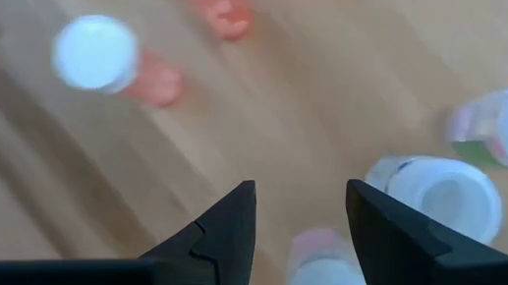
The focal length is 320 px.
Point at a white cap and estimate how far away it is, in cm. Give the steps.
Location: (96, 49)
Endpoints: (92, 89), (99, 15)
Apparent size = √((99 − 92)² + (89 − 15)²) = 74 px
True size ≈ 2.6 cm
Depth = focal length × true size / apparent size = 320 × 2.6 / 74 = 11.2 cm
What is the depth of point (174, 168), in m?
0.314
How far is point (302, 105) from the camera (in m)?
0.165
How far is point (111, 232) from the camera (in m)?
0.316
